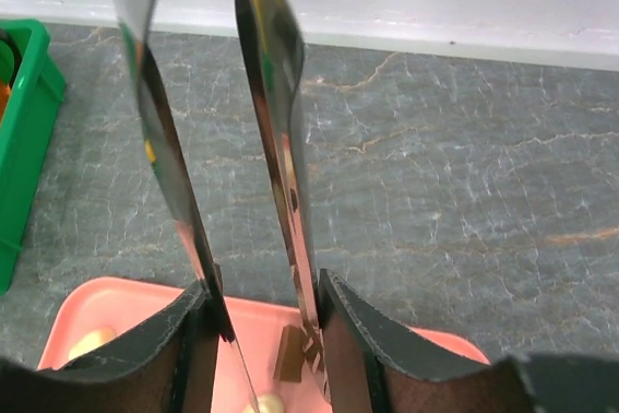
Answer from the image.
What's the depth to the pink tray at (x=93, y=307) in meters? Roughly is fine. Roughly 0.32 metres from the viewpoint.
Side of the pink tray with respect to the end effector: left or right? It's left for the pink tray.
